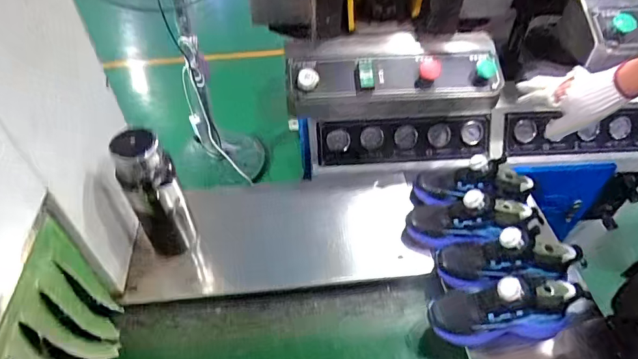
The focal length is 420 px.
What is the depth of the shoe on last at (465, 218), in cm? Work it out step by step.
Edges: (408, 236), (532, 206)
True size across the line of sight ≈ 22.1 cm
Size in pixels = √((532 - 408)² + (236 - 206)²) = 128 px
Distance from the camera = focal length × true size / size in pixels = 420 × 22.1 / 128 = 72.5 cm
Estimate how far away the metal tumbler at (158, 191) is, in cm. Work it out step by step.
Edges: (123, 130), (187, 250)
True size across the line of sight ≈ 22.1 cm
Size in pixels = √((187 - 123)² + (250 - 130)²) = 136 px
Distance from the camera = focal length × true size / size in pixels = 420 × 22.1 / 136 = 68.2 cm
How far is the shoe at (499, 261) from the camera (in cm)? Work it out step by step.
Edges: (435, 269), (582, 250)
True size across the line of sight ≈ 23.3 cm
Size in pixels = √((582 - 435)² + (269 - 250)²) = 148 px
Distance from the camera = focal length × true size / size in pixels = 420 × 23.3 / 148 = 66.1 cm
